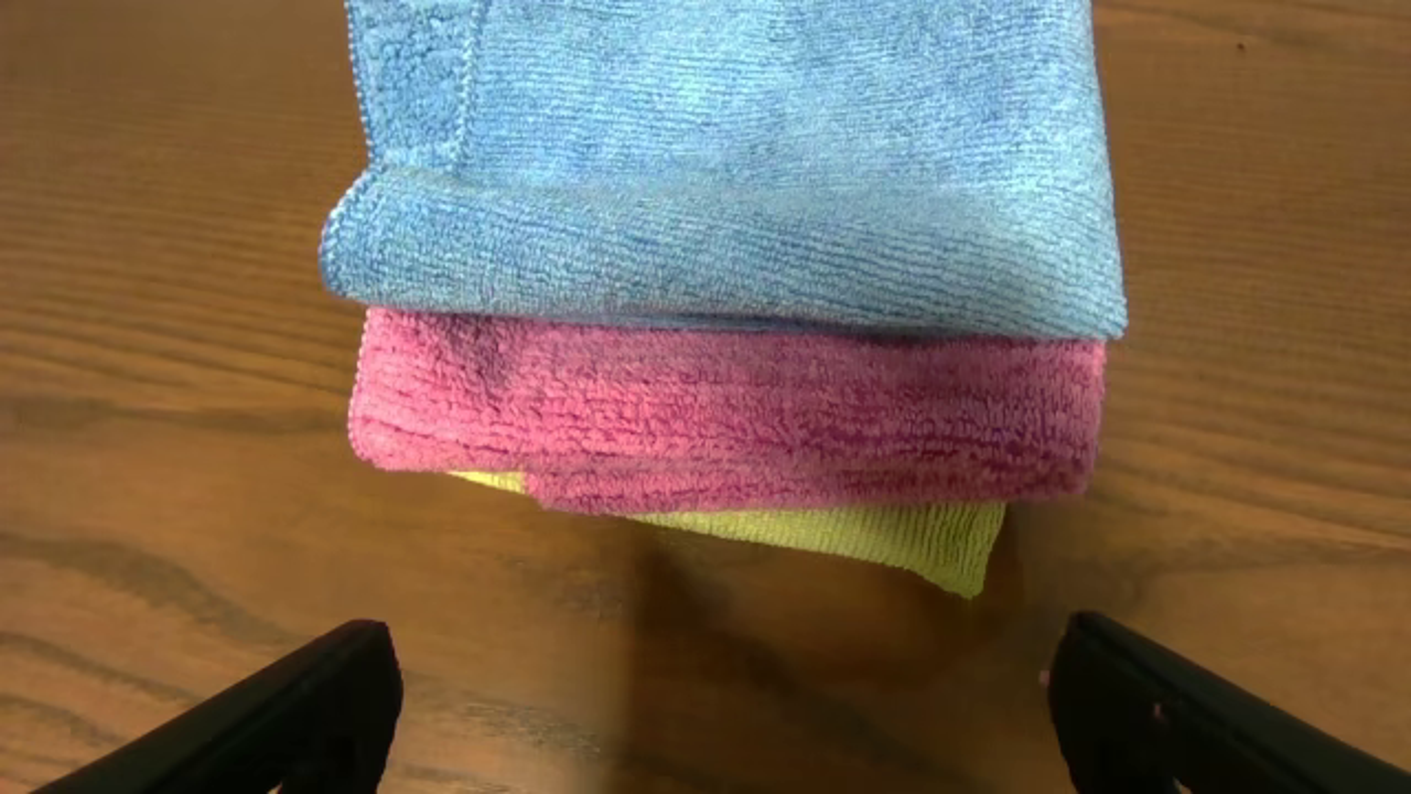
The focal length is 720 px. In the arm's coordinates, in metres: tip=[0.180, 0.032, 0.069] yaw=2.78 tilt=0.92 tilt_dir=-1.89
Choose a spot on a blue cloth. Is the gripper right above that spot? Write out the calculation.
Blue cloth: at (750, 155)
Where the gripper would land: (724, 698)
Gap right in the picture ≈ 0.008 m
Gap up in the picture ≈ 0.095 m
Picture right, in the arm's axes = (cos(yaw), sin(yaw)) = (cos(2.78), sin(2.78)) = (-0.935, 0.354)
Picture up, in the arm's axes = (-sin(yaw), cos(yaw)) = (-0.354, -0.935)
Move = gap right × picture right + gap up × picture up = 0.008 × (-0.935, 0.354) + 0.095 × (-0.354, -0.935) = (-0.041, -0.086) m
Target = tip + move = (0.180, 0.032) + (-0.041, -0.086) = (0.139, -0.054) m
Distance to move = √((-0.041)² + (-0.086)²) = 0.095 m
Lined up (within 0.02 m)? 0.095 ≥ 0.02, so no
